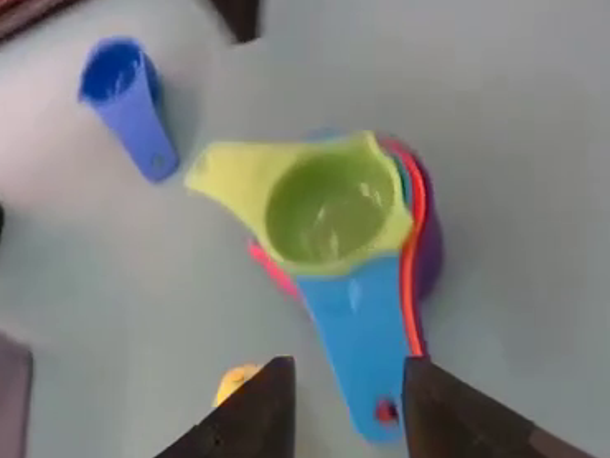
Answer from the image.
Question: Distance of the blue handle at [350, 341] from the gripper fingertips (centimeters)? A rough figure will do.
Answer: 10

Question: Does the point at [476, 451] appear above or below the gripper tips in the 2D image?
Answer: Below.

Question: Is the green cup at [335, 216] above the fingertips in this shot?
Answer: Yes.

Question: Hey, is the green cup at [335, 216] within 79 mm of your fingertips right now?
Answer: No.

